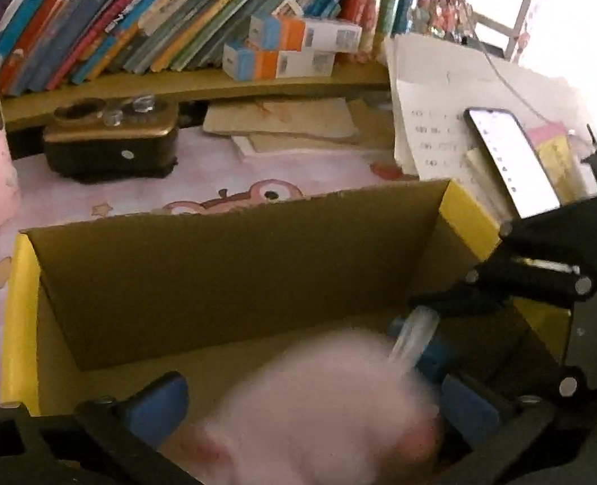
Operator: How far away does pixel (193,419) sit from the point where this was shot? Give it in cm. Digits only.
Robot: 23.1
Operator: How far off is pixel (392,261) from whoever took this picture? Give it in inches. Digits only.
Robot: 10.7
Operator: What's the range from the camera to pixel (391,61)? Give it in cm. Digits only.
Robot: 48.8
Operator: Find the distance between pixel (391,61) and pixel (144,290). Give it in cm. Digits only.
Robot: 42.4
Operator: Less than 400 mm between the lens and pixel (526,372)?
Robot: Yep.
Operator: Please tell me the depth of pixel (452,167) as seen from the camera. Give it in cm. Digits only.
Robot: 43.3
